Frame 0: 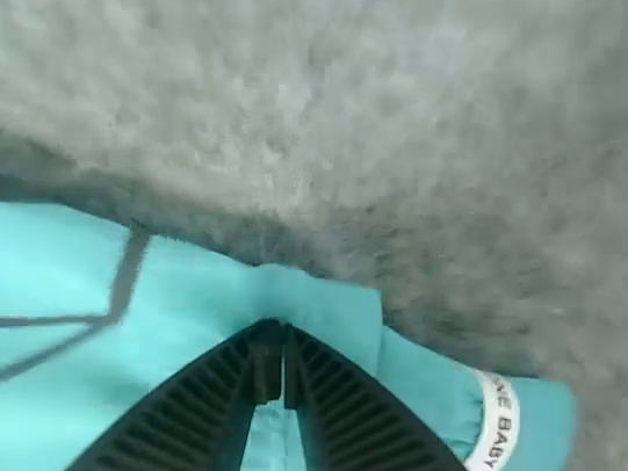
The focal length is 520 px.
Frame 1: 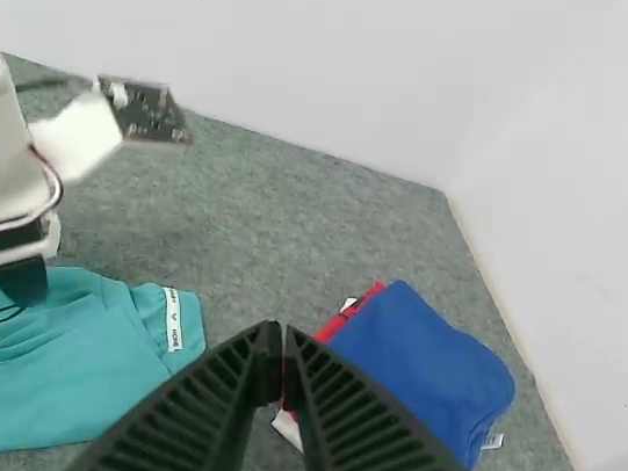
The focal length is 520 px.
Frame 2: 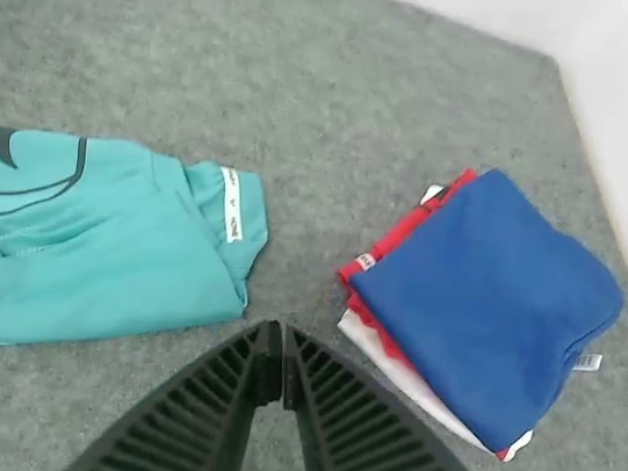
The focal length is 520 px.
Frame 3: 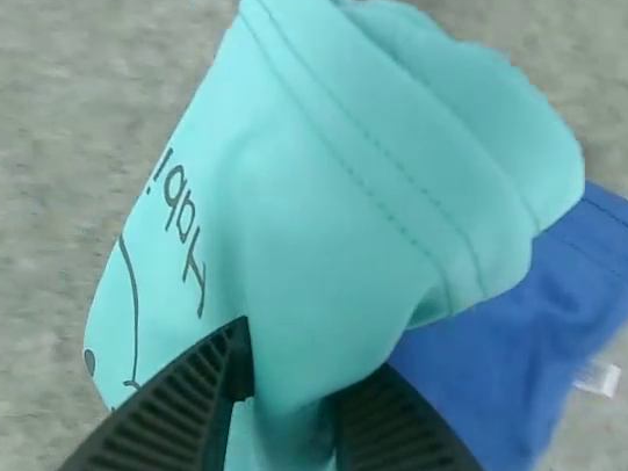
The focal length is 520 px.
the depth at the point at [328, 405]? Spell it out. one hundred eleven millimetres
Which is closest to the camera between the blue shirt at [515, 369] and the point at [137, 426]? the point at [137, 426]
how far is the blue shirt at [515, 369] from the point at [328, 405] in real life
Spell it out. one hundred forty-seven millimetres
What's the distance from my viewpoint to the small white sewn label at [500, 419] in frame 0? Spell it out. one hundred twenty-one millimetres
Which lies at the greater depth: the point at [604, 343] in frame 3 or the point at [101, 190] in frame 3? the point at [101, 190] in frame 3
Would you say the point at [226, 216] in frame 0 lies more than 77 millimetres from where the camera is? yep
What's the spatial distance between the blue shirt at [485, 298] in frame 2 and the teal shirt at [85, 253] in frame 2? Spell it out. two hundred fifty-one millimetres
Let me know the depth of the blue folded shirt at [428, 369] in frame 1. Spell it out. four hundred twenty-one millimetres
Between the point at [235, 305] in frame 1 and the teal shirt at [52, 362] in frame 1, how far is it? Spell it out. one hundred fifty-one millimetres
